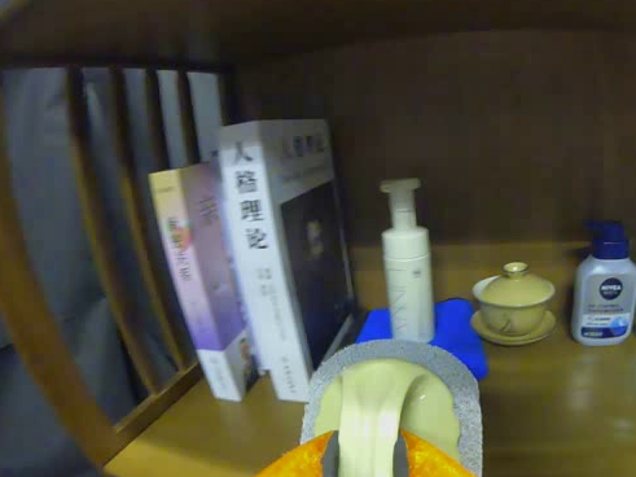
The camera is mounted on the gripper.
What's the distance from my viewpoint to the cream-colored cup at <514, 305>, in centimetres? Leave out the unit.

34.7

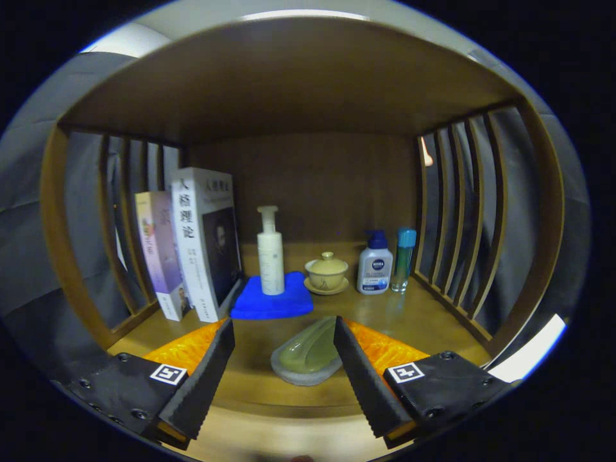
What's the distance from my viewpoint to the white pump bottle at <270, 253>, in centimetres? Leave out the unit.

34.2

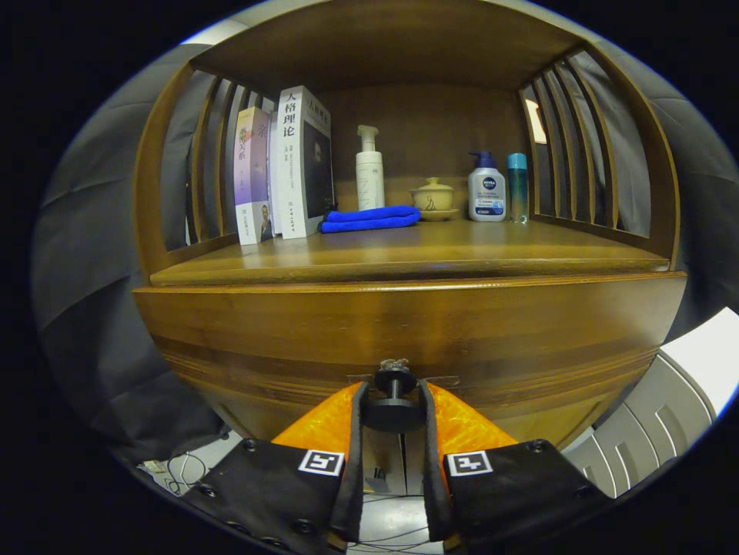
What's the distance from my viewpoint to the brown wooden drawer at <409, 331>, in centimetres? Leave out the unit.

14.4

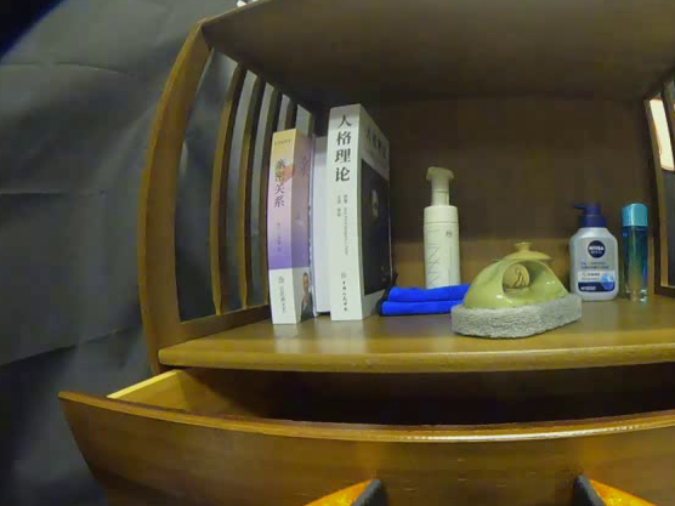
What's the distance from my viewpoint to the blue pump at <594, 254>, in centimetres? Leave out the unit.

40.1

